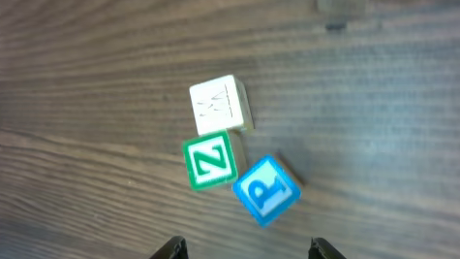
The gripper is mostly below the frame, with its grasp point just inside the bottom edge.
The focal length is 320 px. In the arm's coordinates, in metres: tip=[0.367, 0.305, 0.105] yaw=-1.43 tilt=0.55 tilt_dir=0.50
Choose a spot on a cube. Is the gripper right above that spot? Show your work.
Cube: at (266, 189)
Where the gripper would land: (277, 214)
Offset right in the image ≈ -0.006 m
Offset up in the image ≈ 0.014 m
Image right, in the arm's axes = (cos(yaw), sin(yaw)) = (cos(-1.43), sin(-1.43)) = (0.140, -0.990)
Image up, in the arm's axes = (-sin(yaw), cos(yaw)) = (0.990, 0.140)
Move = offset right × image right + offset up × image up = -0.006 × (0.140, -0.990) + 0.014 × (0.990, 0.140) = (0.013, 0.008) m
New position = tip + move = (0.367, 0.305) + (0.013, 0.008) = (0.380, 0.313) m
Length of the move = √(0.013² + 0.008²) = 0.015 m
Lined up (within 0.02 m)? 0.015 < 0.02, so yes
